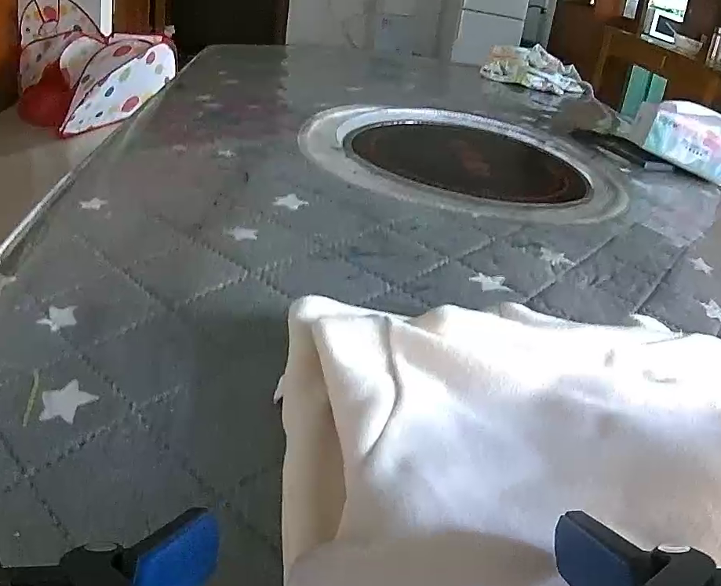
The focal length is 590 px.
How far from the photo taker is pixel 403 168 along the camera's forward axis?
1.642ft

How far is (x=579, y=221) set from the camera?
0.444 m

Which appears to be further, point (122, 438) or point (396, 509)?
point (122, 438)

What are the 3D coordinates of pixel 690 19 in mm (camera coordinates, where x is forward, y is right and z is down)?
(2595, 1768, -1588)

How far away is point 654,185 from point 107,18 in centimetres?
363.5

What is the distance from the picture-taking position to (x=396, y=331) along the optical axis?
0.236 m

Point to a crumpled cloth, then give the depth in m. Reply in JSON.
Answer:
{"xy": [529, 68], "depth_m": 0.941}

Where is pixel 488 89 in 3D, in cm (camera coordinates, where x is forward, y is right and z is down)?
(85.8, 19.3, -32.1)

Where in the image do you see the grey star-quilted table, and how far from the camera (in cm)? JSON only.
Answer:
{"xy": [133, 311], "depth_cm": 27.9}

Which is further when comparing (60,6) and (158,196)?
(60,6)

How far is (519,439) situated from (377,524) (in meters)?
0.067

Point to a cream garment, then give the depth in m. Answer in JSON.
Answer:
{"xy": [541, 437], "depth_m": 0.205}

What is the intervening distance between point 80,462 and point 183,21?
4592 millimetres

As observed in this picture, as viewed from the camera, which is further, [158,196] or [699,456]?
[158,196]

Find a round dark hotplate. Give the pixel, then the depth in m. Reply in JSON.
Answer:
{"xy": [467, 170], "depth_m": 0.518}

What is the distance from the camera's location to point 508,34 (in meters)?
3.820

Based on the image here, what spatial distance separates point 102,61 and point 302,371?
3057mm

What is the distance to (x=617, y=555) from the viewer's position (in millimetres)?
96

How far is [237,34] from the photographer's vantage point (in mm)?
4149

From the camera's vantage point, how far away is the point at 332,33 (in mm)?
4156

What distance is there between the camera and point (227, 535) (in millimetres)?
177

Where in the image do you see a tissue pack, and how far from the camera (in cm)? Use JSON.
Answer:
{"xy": [690, 139], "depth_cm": 60.8}
